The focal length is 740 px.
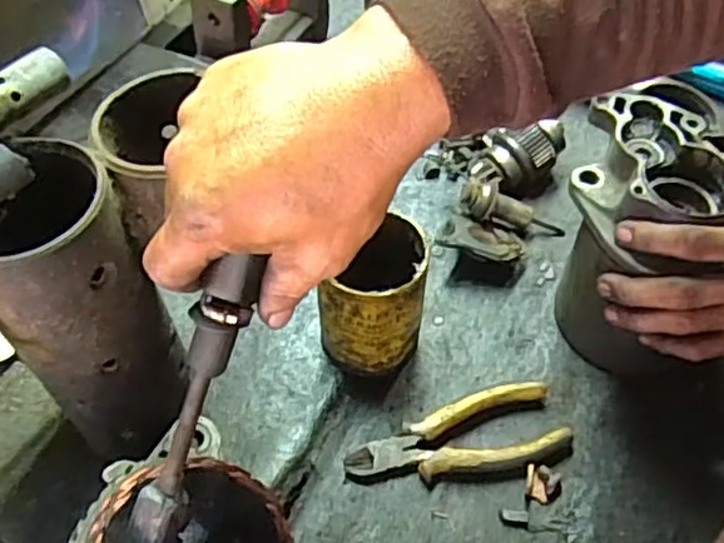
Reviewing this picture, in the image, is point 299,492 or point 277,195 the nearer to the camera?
point 277,195

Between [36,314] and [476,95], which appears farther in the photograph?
[36,314]

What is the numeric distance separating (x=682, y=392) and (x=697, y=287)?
13.6 centimetres

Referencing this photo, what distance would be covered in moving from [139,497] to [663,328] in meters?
0.332

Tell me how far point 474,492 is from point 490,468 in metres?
0.021

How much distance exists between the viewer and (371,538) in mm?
499

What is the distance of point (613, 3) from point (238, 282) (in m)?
0.193

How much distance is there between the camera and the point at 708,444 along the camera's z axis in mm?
525

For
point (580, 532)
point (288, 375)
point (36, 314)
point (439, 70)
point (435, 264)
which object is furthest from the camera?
point (435, 264)

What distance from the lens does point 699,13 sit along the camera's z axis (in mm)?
296

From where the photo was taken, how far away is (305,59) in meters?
0.297

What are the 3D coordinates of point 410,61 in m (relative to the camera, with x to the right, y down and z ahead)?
(0.018, -0.078, 0.275)

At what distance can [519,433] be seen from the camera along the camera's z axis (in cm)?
53.9

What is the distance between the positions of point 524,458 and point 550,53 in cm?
31.7

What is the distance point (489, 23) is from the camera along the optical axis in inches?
10.64

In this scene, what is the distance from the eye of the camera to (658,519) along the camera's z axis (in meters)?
0.498

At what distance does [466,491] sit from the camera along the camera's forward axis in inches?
20.41

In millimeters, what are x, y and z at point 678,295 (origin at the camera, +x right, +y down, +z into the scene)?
(192, 15, 448)

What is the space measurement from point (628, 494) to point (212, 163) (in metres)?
0.386

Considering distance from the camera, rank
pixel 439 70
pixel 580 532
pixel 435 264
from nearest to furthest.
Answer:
pixel 439 70, pixel 580 532, pixel 435 264

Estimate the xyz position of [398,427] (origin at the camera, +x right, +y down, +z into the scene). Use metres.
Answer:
(0.027, 0.114, 0.536)

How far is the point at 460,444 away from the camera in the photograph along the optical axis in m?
0.545

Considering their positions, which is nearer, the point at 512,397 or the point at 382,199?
the point at 382,199
